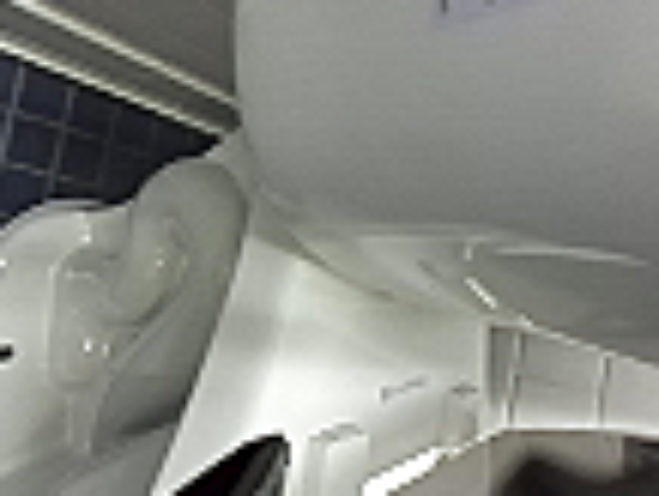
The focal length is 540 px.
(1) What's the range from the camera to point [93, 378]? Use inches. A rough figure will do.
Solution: 24 in
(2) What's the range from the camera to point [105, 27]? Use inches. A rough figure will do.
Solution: 24 in
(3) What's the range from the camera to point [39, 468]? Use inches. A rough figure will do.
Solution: 23 in
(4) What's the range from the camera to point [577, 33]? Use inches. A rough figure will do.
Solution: 5 in
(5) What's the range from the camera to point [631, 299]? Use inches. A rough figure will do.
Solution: 6 in
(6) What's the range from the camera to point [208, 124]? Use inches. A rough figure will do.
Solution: 31 in
